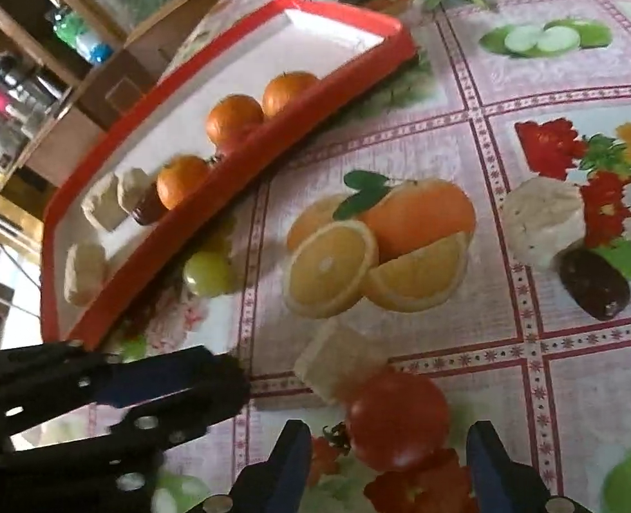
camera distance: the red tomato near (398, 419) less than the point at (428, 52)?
yes
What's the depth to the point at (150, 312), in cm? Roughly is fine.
22 centimeters
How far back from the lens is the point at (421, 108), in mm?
198 millimeters
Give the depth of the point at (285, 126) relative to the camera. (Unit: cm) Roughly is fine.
20 centimeters
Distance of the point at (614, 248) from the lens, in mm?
116 millimeters
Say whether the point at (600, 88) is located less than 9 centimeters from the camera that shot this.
no
